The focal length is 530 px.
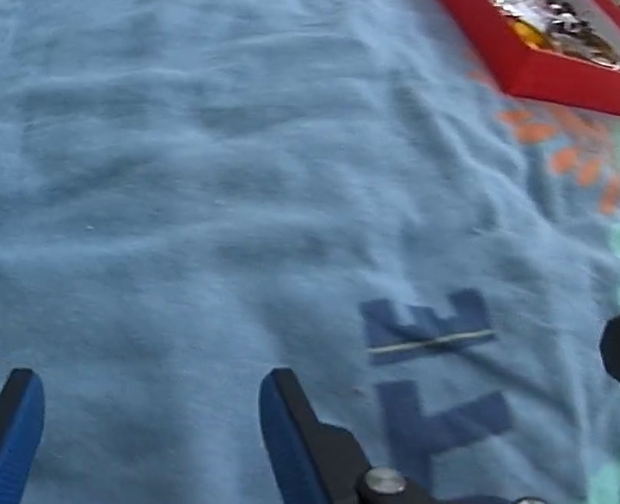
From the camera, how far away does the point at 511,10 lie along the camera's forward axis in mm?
404

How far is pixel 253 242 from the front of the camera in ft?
0.645

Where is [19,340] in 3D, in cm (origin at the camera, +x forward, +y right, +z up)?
(15.1, -9.3, -3.0)

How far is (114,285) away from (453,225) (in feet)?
0.479

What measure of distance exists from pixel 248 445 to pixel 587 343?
0.161 metres

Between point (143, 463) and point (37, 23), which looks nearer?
point (143, 463)

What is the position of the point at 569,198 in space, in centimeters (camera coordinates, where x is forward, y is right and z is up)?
(27.0, 14.8, 2.8)

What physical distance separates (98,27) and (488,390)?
254 mm

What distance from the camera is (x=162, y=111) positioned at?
0.727ft

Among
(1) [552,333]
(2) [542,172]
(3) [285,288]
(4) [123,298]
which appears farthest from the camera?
(2) [542,172]

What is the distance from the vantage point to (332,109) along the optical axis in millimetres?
247

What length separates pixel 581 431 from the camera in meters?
0.198

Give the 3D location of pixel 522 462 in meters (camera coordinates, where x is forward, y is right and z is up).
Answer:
(0.186, 0.089, -0.080)

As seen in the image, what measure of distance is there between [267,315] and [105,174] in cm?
8.6

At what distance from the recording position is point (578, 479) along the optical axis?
190mm

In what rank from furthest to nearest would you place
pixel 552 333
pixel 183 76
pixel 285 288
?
1. pixel 183 76
2. pixel 552 333
3. pixel 285 288

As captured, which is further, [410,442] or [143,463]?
[410,442]

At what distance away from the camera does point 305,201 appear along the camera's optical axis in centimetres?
21.4

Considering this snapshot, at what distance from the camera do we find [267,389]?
0.114 meters

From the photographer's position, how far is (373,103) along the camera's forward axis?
0.844 feet

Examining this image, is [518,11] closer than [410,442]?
No

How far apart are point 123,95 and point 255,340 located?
0.423 ft

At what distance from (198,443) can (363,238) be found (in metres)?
0.102
